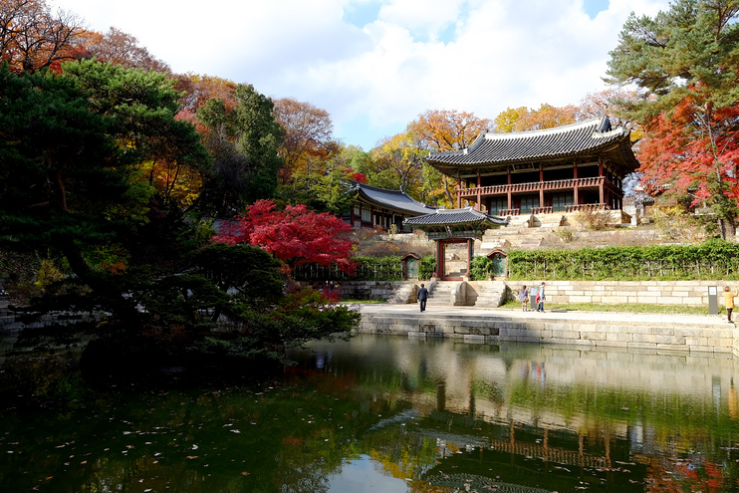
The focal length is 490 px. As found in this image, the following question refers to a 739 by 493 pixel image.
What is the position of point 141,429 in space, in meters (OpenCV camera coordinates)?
(-3.24, 2.61, 6.89)

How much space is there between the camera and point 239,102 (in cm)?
3268

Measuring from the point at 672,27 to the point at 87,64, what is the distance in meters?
23.2

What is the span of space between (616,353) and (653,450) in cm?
803

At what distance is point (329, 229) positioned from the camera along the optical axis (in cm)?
2228

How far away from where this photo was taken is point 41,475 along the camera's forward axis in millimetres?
5354

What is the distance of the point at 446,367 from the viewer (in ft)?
38.6

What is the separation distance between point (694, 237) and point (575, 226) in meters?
7.54

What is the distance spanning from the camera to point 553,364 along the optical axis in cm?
1222

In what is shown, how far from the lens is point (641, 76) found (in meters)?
24.0

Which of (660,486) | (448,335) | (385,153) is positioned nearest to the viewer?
(660,486)

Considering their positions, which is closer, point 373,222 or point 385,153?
point 373,222

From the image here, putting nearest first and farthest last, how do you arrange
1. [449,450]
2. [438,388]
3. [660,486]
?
[660,486]
[449,450]
[438,388]

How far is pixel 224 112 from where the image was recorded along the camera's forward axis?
32.3 metres

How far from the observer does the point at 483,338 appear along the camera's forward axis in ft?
52.1

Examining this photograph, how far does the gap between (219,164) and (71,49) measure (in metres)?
9.09

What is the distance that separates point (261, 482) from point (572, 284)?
731 inches

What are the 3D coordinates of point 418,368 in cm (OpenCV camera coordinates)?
(117, 288, 1162)

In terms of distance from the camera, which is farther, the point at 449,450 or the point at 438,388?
the point at 438,388

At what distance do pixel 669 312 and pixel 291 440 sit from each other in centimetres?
1629

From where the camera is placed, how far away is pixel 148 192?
708 inches

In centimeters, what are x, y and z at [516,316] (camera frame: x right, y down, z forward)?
(525, 249, 1758)

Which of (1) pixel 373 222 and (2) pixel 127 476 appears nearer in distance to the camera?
(2) pixel 127 476
